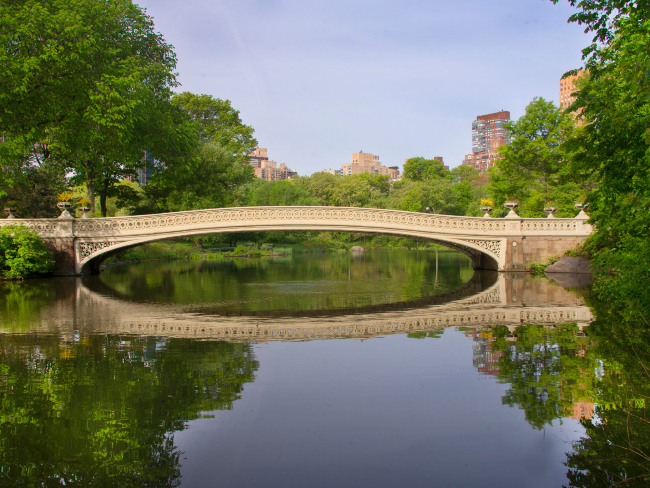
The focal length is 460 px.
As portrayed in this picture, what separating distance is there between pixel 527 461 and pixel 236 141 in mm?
36725

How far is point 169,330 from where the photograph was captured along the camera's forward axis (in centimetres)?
777

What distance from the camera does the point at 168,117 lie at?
20.4m

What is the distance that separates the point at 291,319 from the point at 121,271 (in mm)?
14663

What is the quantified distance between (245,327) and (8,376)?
11.8 feet

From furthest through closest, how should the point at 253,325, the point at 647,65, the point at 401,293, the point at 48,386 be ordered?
the point at 401,293 → the point at 253,325 → the point at 48,386 → the point at 647,65

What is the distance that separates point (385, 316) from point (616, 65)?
5.53m

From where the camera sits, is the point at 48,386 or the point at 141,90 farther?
the point at 141,90

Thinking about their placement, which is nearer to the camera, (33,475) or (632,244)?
(33,475)

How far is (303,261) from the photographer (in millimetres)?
28969

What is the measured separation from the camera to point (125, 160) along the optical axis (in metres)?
19.0

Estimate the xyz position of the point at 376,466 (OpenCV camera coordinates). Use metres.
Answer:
(0.36, 1.56, 3.21)

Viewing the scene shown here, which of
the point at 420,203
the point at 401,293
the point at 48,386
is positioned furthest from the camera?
the point at 420,203

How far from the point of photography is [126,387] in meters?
4.70

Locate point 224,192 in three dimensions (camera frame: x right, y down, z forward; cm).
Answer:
(-672, -346, 3061)

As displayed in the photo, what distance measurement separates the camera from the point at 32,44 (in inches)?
534

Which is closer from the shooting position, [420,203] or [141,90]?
[141,90]

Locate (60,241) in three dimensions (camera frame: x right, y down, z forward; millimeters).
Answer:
(-9935, -96, 17219)

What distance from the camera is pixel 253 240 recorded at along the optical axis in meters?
38.0

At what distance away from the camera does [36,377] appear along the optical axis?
4996 millimetres

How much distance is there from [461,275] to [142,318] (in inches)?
532

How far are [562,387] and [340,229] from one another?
12814 millimetres

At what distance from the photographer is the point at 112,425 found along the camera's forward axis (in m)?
3.75
